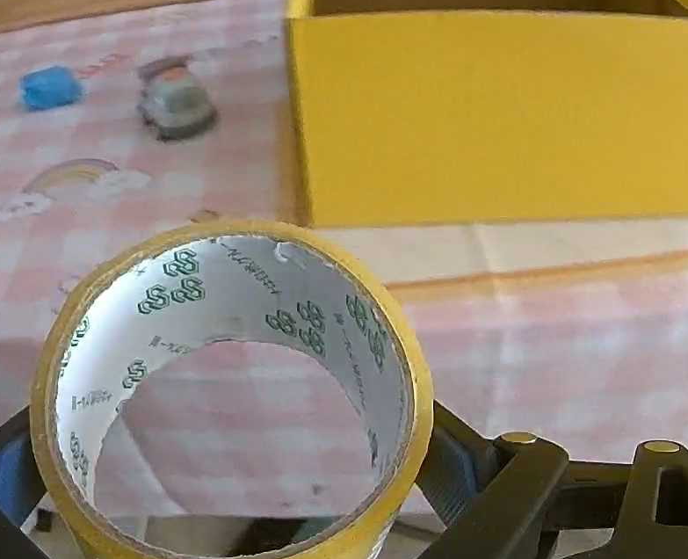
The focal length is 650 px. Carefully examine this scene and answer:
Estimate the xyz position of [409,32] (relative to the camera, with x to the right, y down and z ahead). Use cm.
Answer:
(3.0, -10.4, 26.7)

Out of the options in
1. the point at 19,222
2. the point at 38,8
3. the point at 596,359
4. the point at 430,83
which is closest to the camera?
the point at 430,83

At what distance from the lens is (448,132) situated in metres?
0.302

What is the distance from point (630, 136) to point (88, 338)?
0.909 ft

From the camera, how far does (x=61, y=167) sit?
0.402 meters

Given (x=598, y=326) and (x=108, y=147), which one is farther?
(x=108, y=147)

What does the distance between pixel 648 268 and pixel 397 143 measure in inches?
5.70

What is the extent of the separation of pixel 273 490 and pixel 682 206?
291mm

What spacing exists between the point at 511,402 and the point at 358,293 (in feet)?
0.716

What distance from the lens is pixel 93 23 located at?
1.963ft

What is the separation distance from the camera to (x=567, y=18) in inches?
10.25

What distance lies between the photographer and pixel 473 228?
339 mm

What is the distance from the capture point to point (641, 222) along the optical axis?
33.8 centimetres

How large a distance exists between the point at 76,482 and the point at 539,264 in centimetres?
26.5

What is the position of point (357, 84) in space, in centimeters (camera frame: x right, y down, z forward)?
(0.7, -8.6, 28.4)

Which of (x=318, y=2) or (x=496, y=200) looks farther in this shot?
(x=318, y=2)

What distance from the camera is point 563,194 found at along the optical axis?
0.327m

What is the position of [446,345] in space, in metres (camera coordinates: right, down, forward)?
(0.048, 0.030, 0.300)

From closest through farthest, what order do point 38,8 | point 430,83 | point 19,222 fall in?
1. point 430,83
2. point 19,222
3. point 38,8

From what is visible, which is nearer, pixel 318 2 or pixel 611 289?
pixel 611 289

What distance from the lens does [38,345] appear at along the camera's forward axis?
0.972 feet

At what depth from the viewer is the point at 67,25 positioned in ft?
1.985

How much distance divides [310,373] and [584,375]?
14.0cm
